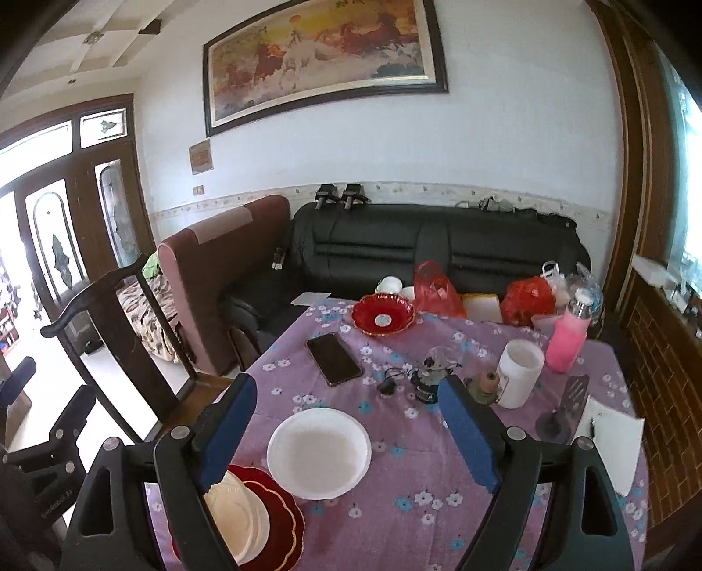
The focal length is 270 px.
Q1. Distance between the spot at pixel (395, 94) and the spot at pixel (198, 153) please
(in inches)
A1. 69.7

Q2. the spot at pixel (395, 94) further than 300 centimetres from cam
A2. No

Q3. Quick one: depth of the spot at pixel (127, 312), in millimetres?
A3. 1650

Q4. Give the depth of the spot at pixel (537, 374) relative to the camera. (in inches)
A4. 14.7

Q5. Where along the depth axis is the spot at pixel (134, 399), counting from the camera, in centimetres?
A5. 135.6

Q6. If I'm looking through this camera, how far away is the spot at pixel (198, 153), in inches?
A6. 75.0

